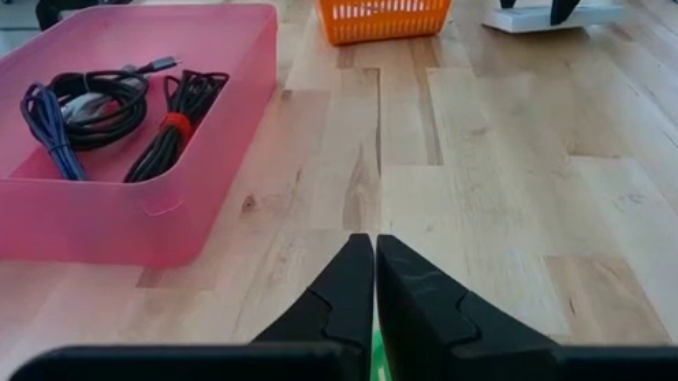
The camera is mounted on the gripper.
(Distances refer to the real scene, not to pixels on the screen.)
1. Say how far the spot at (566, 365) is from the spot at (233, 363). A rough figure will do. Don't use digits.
one inch
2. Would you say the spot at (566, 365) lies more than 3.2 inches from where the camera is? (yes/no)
no
